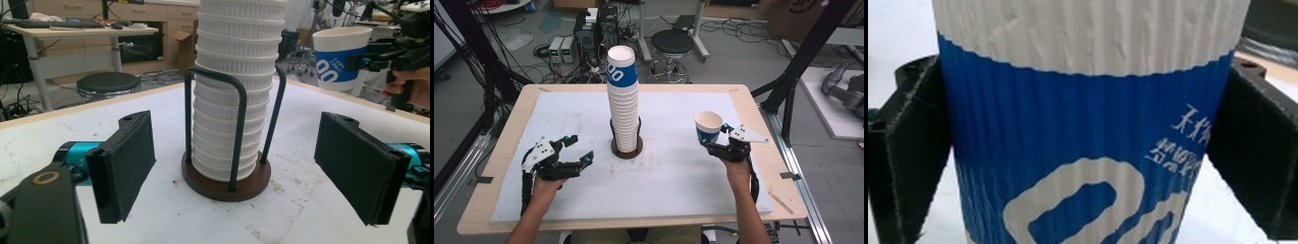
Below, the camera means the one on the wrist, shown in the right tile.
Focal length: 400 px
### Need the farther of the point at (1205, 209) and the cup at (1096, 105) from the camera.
It's the point at (1205, 209).

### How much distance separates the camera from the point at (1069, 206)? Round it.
Roughly 8 cm from the viewpoint.

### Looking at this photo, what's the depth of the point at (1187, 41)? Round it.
It's 7 cm away.

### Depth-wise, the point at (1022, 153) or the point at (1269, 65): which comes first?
That's the point at (1022, 153).

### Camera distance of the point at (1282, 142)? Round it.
I'd say 8 cm.

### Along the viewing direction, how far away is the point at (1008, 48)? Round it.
I'd say 6 cm.

